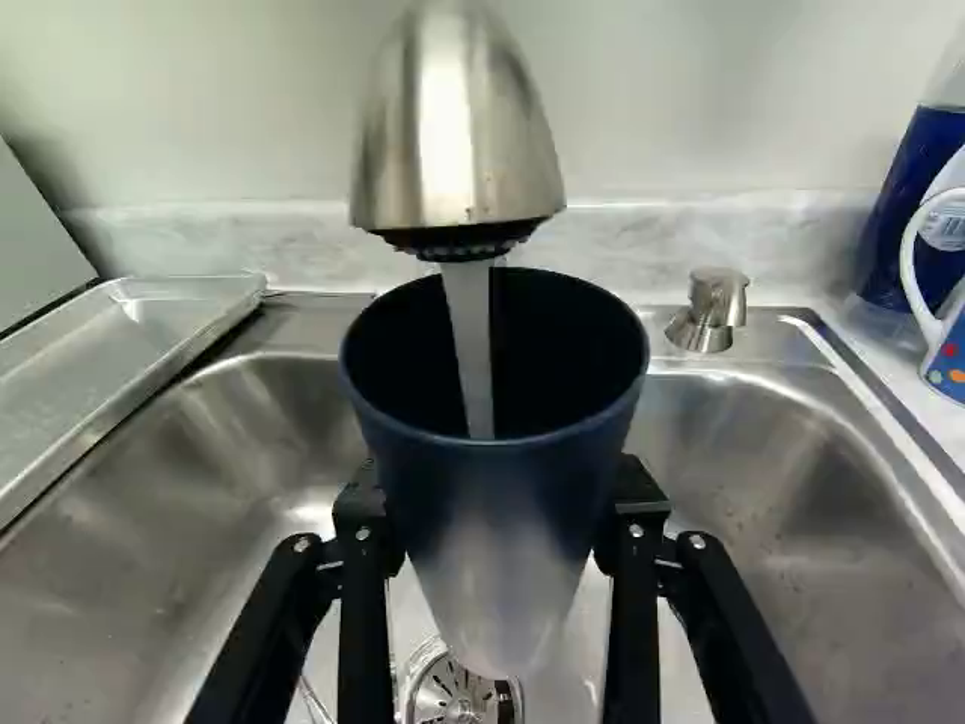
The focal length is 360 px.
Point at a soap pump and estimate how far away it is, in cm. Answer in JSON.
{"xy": [707, 308], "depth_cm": 28.3}
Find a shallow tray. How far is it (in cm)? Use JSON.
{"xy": [113, 353], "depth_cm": 35.1}
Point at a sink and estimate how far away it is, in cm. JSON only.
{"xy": [195, 500], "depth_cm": 32.0}
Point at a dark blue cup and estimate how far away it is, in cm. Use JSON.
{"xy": [492, 477], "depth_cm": 7.2}
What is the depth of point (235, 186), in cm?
39.4
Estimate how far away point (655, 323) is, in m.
0.33
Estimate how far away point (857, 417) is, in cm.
23.8
